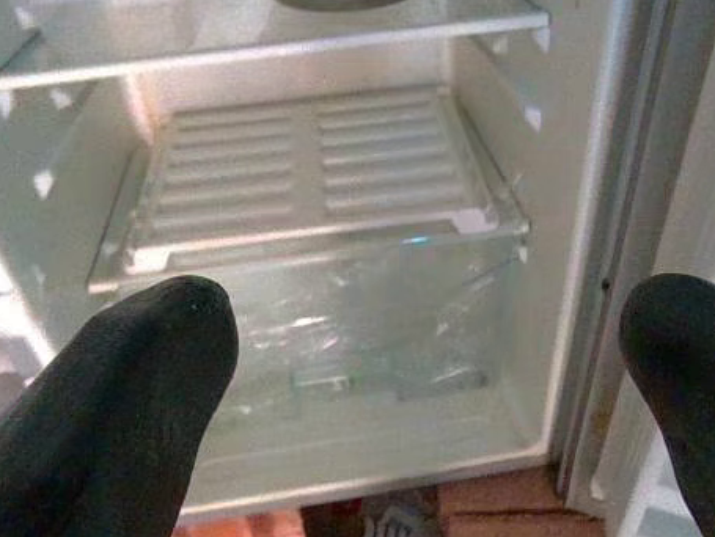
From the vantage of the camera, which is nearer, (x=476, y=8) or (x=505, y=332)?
(x=476, y=8)

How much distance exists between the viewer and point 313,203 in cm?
55.3

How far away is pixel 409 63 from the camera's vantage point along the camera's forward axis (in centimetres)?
70.9

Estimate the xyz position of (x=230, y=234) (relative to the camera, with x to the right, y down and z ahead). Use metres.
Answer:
(-0.104, -0.027, 0.533)

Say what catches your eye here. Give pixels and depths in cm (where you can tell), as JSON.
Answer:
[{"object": "clear crisper drawer", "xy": [355, 325]}, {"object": "white ribbed tray", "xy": [316, 175], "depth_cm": 58.5}]

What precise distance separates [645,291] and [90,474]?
0.251 feet

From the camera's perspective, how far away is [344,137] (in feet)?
2.08

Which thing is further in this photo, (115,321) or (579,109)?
(579,109)

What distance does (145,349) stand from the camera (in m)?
0.07

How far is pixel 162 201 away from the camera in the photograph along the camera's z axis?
58.1cm

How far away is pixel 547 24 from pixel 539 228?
16.1 centimetres

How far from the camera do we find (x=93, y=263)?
1.789 feet

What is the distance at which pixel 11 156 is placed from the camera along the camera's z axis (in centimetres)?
44.1

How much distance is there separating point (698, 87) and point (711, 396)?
1.012ft

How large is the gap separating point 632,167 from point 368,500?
644 millimetres

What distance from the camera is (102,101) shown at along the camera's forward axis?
0.61 m

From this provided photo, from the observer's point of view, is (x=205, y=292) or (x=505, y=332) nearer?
(x=205, y=292)

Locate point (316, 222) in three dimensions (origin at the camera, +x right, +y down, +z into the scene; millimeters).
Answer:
(-33, -38, 531)
